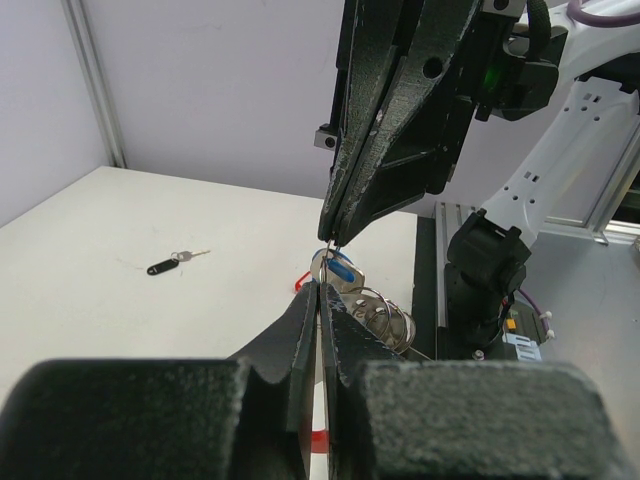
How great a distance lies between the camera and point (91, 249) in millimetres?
630

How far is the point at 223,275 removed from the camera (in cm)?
59.3

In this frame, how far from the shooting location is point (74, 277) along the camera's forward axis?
57.3 centimetres

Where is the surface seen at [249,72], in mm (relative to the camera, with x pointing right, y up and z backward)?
(-137, 328, -737)

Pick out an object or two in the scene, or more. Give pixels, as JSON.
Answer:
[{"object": "blue-headed key", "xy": [341, 270]}, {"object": "silver ring", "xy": [385, 320]}]

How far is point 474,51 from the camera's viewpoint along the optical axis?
0.590 ft

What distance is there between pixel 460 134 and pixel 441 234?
0.536 metres

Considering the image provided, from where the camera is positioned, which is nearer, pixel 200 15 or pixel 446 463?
pixel 446 463

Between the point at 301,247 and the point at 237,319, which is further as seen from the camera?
the point at 301,247

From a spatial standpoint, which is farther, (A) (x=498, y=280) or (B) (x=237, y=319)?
(B) (x=237, y=319)

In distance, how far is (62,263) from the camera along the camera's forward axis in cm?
59.9

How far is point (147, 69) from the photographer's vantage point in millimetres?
777

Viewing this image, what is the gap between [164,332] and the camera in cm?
50.0

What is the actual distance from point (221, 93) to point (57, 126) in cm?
31.9

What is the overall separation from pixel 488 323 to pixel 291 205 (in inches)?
16.49

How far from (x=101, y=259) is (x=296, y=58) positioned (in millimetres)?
476

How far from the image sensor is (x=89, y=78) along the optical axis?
2.599ft

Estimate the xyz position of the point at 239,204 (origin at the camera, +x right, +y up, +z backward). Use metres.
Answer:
(-0.160, 0.081, -0.761)
